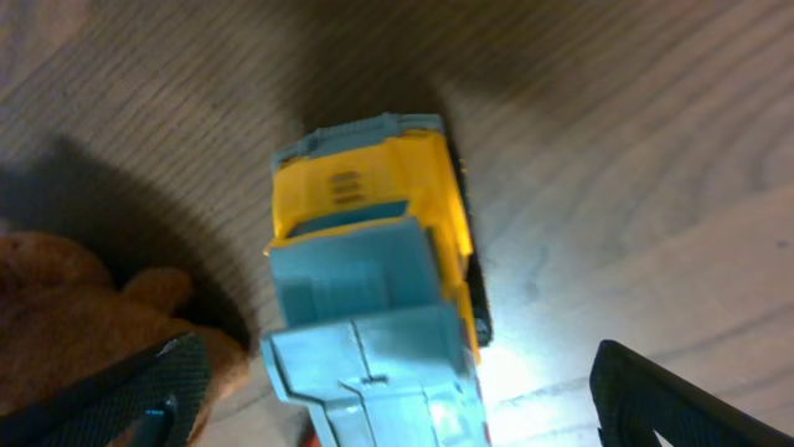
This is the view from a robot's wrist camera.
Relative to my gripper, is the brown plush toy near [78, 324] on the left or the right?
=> Should be left.
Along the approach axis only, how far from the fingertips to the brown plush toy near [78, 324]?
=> 0.035 metres forward.
